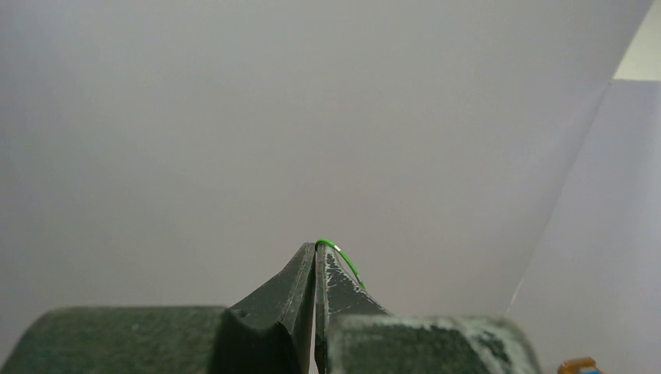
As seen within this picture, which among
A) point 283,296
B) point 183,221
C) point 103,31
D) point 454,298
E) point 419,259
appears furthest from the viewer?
point 454,298

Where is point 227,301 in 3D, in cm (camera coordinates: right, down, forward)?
(-22.5, 23.2, 69.9)

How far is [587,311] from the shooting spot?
0.802 metres

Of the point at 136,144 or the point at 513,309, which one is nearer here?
the point at 136,144

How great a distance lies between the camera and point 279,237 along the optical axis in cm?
68.3

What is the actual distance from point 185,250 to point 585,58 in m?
0.964

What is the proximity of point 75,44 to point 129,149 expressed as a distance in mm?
162

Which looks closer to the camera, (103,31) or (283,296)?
(283,296)

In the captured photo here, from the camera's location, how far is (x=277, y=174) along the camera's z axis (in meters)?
0.633

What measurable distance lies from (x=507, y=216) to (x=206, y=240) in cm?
72.9

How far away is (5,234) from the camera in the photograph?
1.739ft

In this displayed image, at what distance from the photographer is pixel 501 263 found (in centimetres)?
92.0

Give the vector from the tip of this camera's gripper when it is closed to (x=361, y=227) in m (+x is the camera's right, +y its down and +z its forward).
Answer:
(0.064, 0.058, 0.587)

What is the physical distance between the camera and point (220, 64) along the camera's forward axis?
535mm

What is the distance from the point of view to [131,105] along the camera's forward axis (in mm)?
519

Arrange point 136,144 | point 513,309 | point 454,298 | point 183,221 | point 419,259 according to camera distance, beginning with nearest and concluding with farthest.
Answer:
point 136,144 → point 183,221 → point 419,259 → point 454,298 → point 513,309

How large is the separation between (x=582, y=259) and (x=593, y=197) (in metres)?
0.155

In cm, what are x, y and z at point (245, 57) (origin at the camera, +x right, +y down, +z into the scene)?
(-14.6, -21.6, 54.2)

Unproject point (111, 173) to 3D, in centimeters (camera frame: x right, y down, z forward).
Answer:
(-36.8, -2.8, 54.4)

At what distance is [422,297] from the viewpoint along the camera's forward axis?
866mm

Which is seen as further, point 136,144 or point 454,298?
point 454,298

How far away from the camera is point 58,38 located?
0.463m

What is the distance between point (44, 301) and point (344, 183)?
0.579m

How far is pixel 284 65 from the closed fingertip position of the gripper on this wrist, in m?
0.486

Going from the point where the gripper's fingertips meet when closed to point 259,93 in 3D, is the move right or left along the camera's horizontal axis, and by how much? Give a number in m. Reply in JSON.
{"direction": "left", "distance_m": 0.122}

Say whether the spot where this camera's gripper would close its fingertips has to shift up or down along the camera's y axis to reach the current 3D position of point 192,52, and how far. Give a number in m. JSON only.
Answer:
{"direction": "up", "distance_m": 0.239}

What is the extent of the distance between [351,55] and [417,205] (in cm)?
35.6
